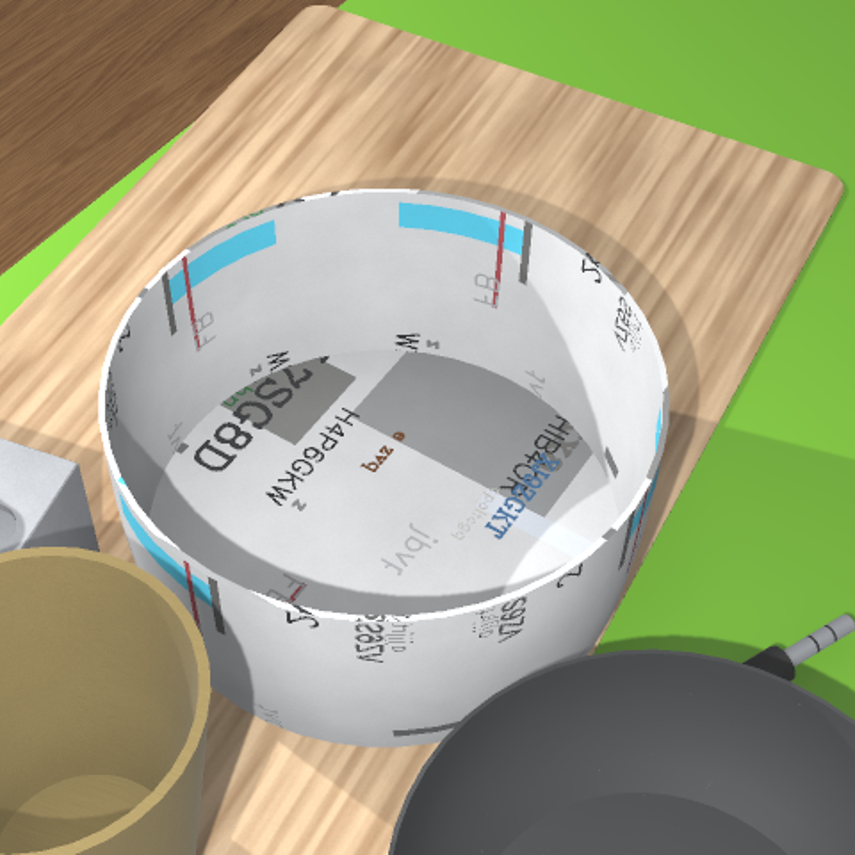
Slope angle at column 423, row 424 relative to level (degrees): 0
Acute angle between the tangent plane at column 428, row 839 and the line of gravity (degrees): 25
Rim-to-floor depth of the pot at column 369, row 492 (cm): 7.7
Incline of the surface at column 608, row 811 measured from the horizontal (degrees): 0
